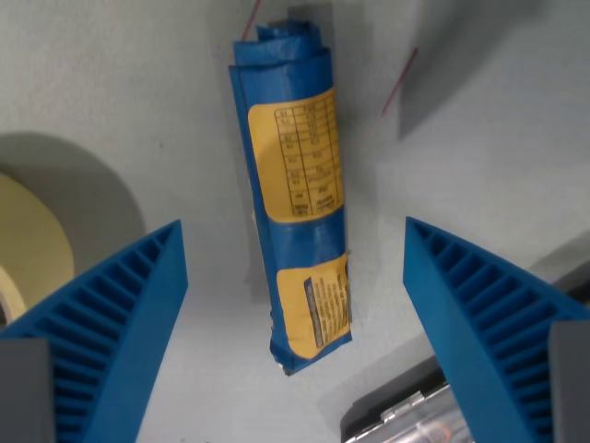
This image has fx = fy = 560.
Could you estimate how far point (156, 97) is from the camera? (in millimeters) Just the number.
233
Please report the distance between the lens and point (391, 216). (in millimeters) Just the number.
257
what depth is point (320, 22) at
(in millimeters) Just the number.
221
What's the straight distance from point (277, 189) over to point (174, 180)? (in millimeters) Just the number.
55
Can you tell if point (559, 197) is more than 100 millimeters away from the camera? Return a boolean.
True
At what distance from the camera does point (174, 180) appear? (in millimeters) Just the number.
249
